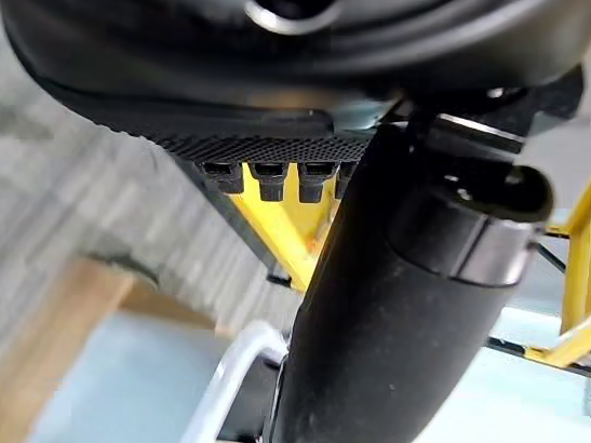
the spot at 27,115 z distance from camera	0.57 m
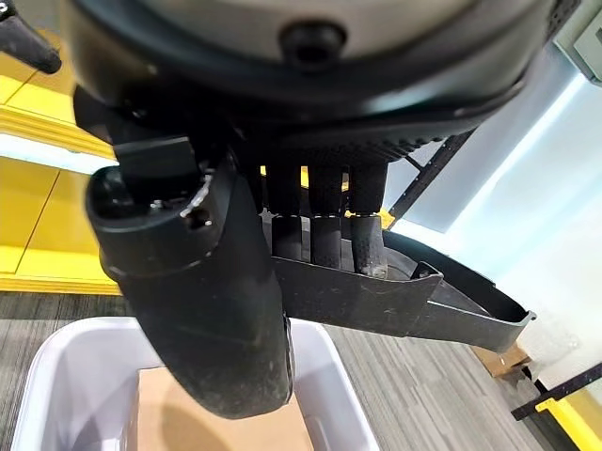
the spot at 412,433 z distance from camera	0.97 m
